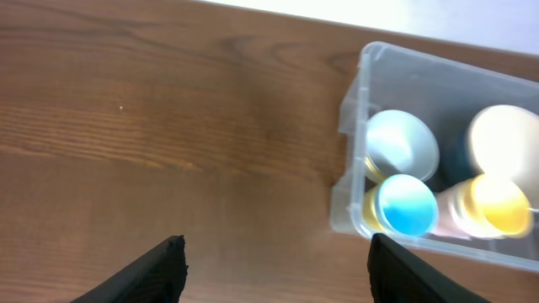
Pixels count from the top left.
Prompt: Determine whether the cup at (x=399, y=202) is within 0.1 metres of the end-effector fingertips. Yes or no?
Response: No.

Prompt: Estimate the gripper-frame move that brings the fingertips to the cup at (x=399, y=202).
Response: 0.165 metres to the right, then 0.140 metres down, then 0.216 metres forward.

